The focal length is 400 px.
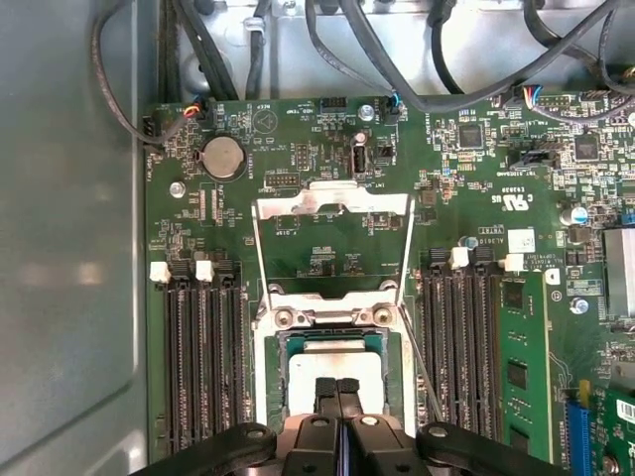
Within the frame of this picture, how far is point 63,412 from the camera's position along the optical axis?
13.1cm

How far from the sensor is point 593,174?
0.639 ft

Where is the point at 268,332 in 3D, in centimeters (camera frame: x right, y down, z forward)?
(-2.2, 4.3, 18.9)

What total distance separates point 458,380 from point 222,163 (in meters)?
0.153

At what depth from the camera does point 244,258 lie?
0.632 feet

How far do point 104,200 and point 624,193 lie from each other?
0.244 metres

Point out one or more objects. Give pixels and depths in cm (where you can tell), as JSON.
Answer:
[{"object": "case wall", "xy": [70, 248], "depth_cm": 13.9}, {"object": "cpu cover", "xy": [333, 202]}]

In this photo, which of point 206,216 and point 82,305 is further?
point 206,216

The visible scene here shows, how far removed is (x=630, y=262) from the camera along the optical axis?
180 millimetres

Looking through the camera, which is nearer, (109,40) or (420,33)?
(109,40)

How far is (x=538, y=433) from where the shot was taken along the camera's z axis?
16.0cm

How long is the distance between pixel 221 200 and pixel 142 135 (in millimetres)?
46

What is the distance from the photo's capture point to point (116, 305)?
6.64 inches

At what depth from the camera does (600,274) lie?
0.192 m

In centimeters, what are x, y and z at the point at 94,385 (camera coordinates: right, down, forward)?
(-8.5, 5.5, 15.0)

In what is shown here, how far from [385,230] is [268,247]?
0.190 feet

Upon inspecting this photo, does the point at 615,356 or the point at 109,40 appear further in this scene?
the point at 615,356

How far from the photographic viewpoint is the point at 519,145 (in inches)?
7.70
